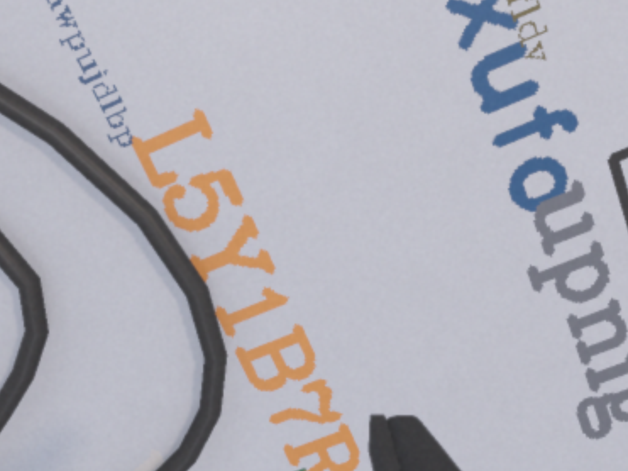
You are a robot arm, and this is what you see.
Along the camera's viewing axis, the point at (579, 376) is 9 inches out.
The depth at the point at (527, 134) is 8 inches.
The actual distance between the point at (527, 134) and the point at (579, 376) is close to 3 inches.
In camera coordinates, the point at (61, 322) has a depth of 8 inches.
The point at (193, 275) and the point at (503, 132) are 3 inches apart.
